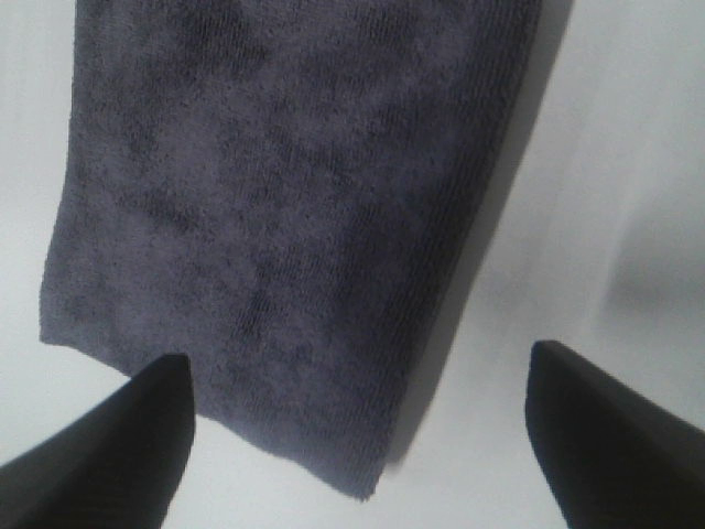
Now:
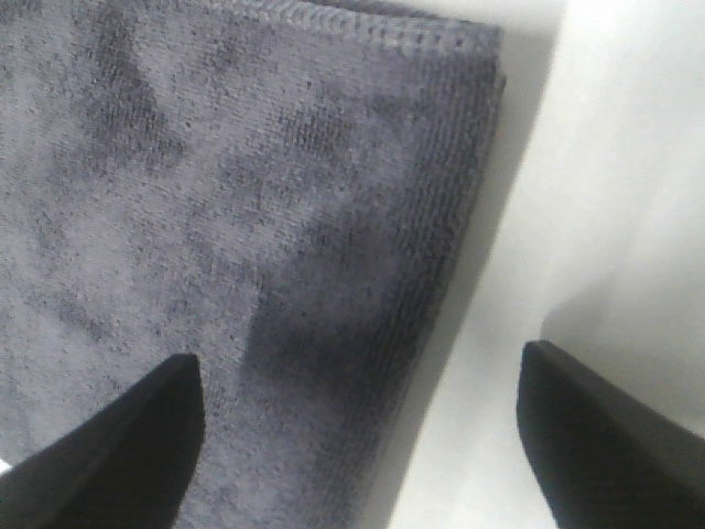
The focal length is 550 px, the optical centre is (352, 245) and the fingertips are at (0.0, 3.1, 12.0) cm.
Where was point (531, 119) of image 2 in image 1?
[567, 9]
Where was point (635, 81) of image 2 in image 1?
out of view
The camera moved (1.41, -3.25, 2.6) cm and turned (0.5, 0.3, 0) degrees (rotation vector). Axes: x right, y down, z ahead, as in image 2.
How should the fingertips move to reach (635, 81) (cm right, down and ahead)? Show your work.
Same point in image 1: out of view, so can't triangulate
Depth by eye: about 13.2 cm
Right of the camera = (x - centre x) * depth / focal length = (635 - 352) * 13.2 / 550 = 6.8 cm
Down from the camera = (y - centre y) * depth / focal length = (81 - 245) * 13.2 / 550 = -3.9 cm
Offset = (right, down, depth) - fingertips = (6.8, -3.9, 13.2) - (0.0, 3.1, 12.0) = (6.8, -7.0, 1.2) cm
Is that point where the fingertips would close? no
